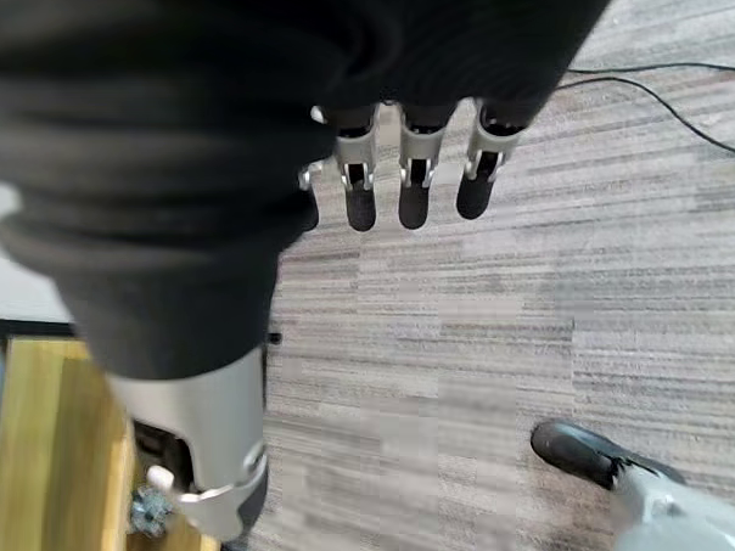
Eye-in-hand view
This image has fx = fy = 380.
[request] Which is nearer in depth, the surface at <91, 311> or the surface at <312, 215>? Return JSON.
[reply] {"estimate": "surface at <91, 311>"}
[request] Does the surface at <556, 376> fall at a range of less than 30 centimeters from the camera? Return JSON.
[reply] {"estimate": false}
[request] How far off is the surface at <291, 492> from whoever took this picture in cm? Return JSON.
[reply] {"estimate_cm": 72.5}
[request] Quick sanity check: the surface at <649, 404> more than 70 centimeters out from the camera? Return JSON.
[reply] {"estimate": false}
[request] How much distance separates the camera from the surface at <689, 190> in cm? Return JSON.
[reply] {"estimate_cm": 55.3}
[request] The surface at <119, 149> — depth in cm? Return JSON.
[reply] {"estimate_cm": 4.3}
